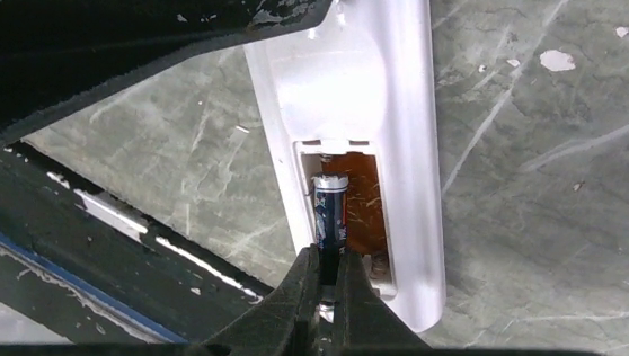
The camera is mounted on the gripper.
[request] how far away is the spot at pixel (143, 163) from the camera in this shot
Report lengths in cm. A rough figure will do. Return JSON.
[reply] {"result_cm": 19}
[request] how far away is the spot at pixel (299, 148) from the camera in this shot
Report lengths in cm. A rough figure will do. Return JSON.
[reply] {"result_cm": 13}
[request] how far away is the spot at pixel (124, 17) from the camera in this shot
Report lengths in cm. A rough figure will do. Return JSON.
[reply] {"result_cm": 8}
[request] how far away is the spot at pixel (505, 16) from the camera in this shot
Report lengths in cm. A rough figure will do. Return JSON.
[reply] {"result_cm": 12}
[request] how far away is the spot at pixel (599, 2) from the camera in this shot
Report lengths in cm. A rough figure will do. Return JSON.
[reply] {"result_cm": 11}
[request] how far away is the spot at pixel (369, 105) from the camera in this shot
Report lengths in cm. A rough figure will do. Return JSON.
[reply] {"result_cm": 12}
